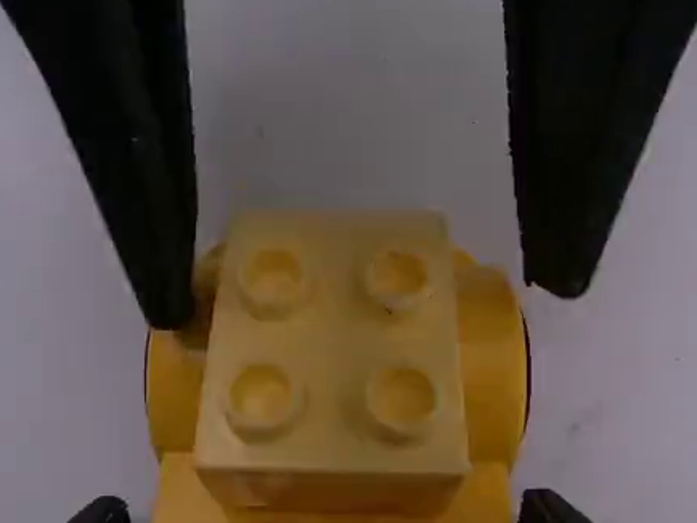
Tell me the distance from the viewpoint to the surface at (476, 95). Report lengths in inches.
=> It's 6.8 inches away.
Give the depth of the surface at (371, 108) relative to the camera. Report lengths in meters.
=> Approximately 0.170 meters.
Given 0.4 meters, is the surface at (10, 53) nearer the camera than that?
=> yes
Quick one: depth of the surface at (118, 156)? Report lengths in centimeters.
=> Looks like 6.8 centimeters.
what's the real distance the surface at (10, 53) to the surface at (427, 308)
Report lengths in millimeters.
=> roughly 166 millimeters
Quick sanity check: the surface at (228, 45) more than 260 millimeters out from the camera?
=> no
